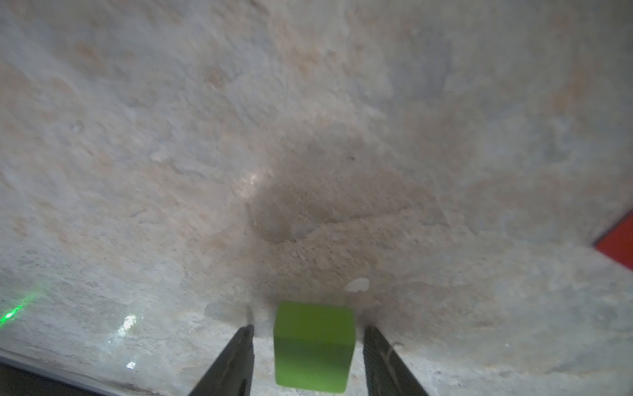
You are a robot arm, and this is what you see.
Question: how much the gripper must go left-right, up-down and front-back for touching the green block near x=315, y=333? [centimetres] Use signs: + is right and down and forward.
Answer: (0.2, -1.6, -1.1)

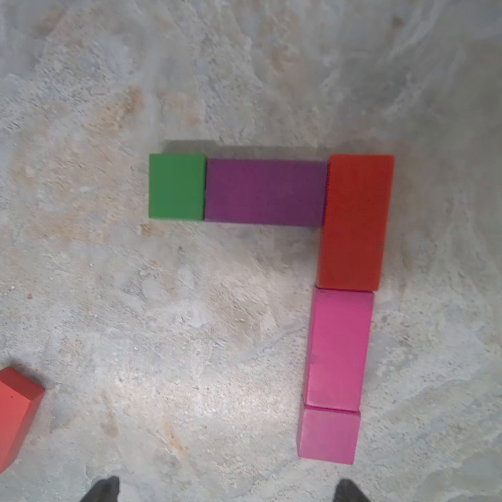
Question: how much the gripper must go left-right, up-down and front-back for touching the long magenta block near x=340, y=308? [centimetres] Use signs: + is right and down and forward.
Answer: (5.8, -0.5, 9.2)

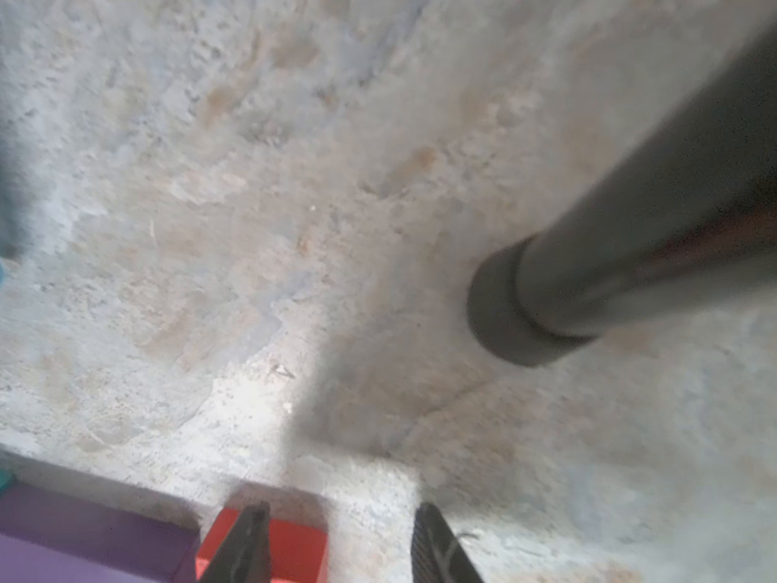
Question: how much the gripper must go left-right, up-down and front-back for touching the red block near x=296, y=542? [centimetres] Use signs: + is right and down and forward.
Answer: (-1.2, 1.5, 0.4)

